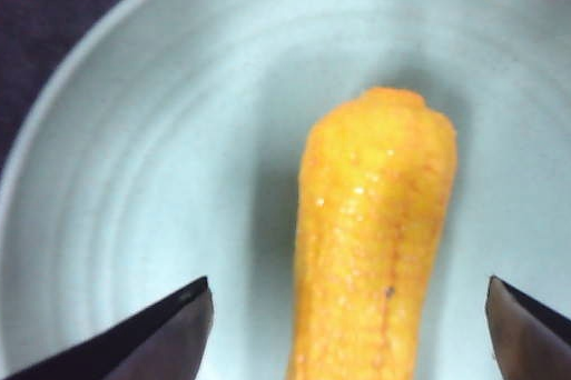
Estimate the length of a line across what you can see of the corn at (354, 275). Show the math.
Real size ≈ 3.3 cm
Endpoints: (294, 271), (427, 280)
Size in the image = √((427 − 294)² + (280 − 271)²) = 133 px
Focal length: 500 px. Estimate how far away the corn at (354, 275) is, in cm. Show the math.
Distance from the camera = focal length × real size / size in the image = 500 × 3.3 / 133 = 12.4 cm
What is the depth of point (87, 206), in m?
0.144
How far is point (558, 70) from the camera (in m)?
0.141
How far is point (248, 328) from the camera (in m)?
0.154
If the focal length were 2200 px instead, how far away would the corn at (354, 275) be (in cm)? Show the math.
Distance from the camera = focal length × real size / size in the image = 2200 × 3.3 / 133 = 54.6 cm
